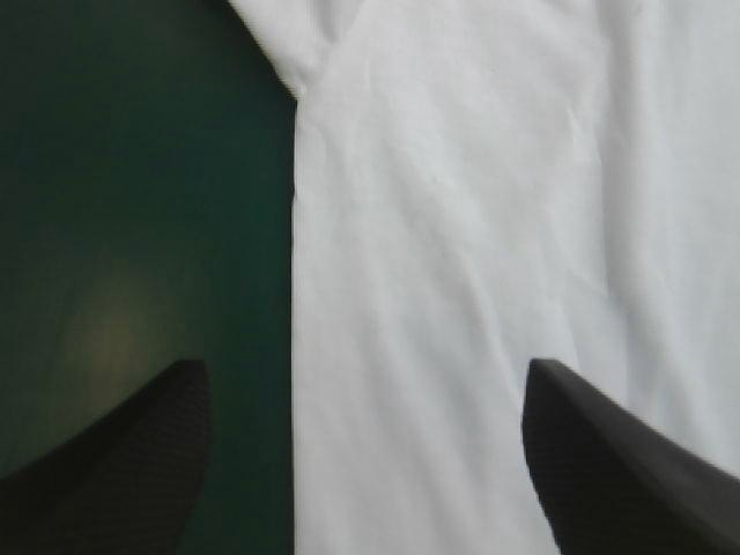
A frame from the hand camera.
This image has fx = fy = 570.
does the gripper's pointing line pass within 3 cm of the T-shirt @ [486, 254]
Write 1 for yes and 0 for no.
0
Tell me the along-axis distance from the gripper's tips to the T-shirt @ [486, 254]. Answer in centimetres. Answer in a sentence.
It's 11.8 cm.
